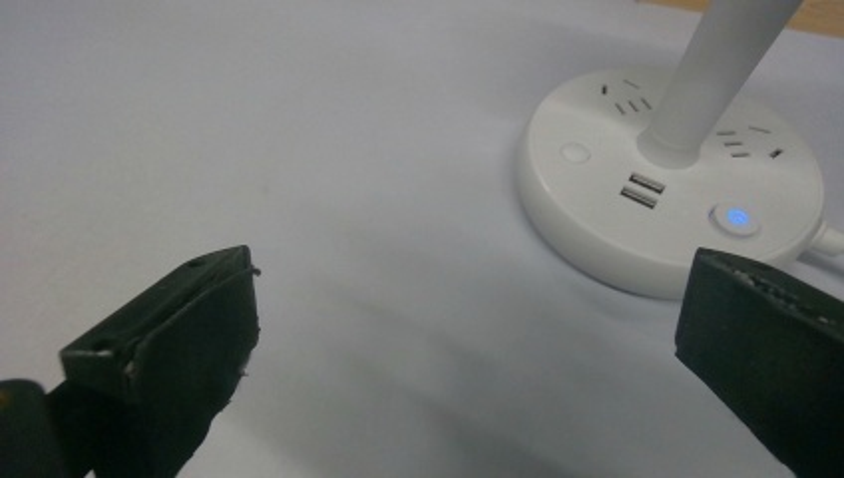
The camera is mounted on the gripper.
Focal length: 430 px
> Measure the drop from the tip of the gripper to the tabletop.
66 mm
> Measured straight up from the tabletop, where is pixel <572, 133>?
30 mm
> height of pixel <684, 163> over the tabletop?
33 mm
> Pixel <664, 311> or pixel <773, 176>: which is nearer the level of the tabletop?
Pixel <664, 311>
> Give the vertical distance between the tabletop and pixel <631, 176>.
30 mm
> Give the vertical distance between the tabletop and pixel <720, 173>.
30 mm
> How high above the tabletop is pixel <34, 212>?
0 mm
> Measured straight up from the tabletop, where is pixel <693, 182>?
31 mm
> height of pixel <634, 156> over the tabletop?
30 mm
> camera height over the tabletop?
164 mm
